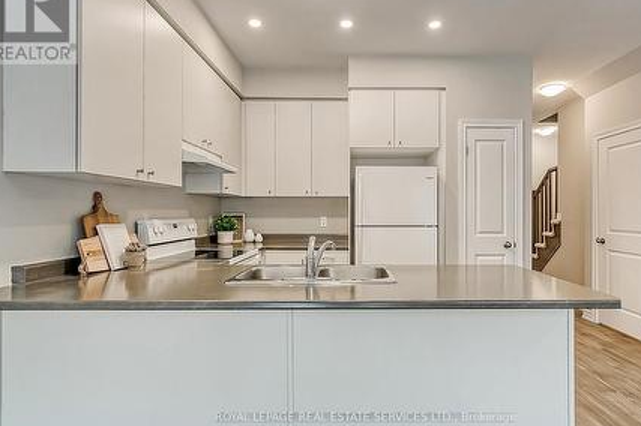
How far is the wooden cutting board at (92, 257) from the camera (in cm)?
222.3
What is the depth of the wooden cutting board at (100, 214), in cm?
237.3
